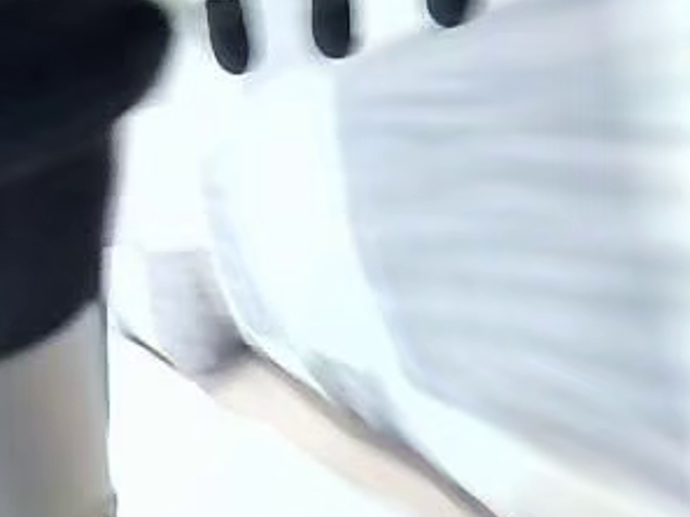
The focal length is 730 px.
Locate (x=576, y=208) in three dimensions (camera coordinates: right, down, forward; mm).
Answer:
(92, -21, 326)

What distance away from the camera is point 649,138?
11.36 inches

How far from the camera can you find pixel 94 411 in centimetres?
8.8

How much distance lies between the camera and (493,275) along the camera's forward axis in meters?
0.390

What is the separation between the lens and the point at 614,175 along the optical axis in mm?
306

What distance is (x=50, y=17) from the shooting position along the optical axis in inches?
2.23

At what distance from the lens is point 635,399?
34.4 cm

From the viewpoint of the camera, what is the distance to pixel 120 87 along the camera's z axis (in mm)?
63

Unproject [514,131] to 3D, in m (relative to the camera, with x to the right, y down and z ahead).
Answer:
(0.071, -0.056, 0.338)

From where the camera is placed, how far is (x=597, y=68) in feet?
0.962

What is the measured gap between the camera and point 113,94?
63mm

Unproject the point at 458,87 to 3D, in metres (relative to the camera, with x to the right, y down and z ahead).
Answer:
(0.051, -0.080, 0.354)
